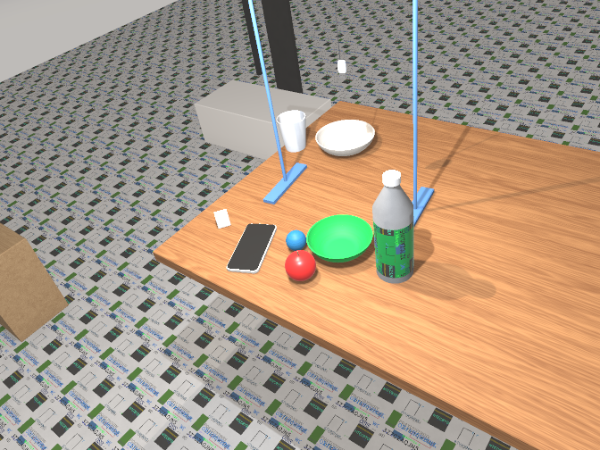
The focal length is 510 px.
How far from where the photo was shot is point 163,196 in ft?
9.392

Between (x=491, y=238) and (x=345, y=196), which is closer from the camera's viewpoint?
(x=491, y=238)

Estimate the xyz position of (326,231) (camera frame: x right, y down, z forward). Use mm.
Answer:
(55, 14, 1069)

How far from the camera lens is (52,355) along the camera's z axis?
2085mm

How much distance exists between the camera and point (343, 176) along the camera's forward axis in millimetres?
1240

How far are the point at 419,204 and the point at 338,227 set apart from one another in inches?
7.17

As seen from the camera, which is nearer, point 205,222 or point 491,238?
point 491,238

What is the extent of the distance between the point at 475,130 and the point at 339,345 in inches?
29.03

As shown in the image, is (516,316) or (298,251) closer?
(516,316)

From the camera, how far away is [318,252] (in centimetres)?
102.8

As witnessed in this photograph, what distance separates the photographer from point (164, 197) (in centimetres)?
285.5

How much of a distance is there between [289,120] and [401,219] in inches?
23.89

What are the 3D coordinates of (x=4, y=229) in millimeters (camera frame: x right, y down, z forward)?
(-1225, 20, 2104)

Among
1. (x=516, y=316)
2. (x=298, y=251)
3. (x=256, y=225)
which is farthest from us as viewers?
(x=256, y=225)

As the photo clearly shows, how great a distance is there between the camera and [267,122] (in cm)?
279.2

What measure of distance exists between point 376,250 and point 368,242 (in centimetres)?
8.3

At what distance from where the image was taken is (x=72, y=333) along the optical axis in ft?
7.100

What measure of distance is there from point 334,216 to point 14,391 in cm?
163.1

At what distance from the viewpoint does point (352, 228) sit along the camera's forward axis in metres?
1.064

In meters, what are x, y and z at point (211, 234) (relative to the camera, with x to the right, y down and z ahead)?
(-0.199, 0.021, 1.141)

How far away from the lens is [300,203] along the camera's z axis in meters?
1.183

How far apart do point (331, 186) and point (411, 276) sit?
1.136 feet

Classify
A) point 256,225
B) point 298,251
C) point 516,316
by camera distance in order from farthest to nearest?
point 256,225, point 298,251, point 516,316
